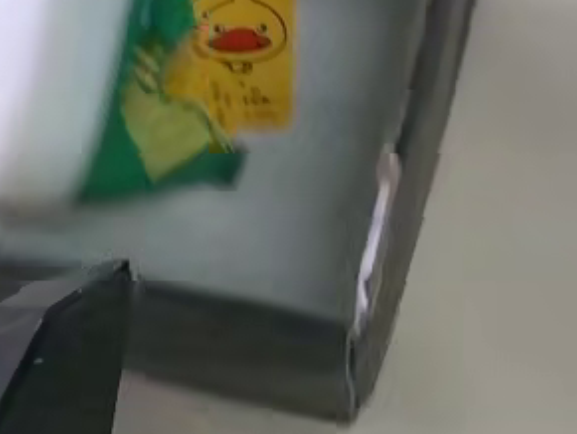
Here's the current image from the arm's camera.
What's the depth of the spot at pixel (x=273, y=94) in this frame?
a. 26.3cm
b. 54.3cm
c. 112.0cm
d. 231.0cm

a

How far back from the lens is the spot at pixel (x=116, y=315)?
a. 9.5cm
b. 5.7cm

a

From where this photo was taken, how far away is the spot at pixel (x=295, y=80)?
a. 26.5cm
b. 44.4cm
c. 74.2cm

a

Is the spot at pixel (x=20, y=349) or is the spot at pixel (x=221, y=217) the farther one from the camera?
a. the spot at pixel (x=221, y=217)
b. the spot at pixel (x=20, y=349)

a

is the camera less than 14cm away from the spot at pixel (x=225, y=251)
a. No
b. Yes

a

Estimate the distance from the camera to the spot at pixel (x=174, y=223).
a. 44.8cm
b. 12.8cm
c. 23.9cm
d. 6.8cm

c

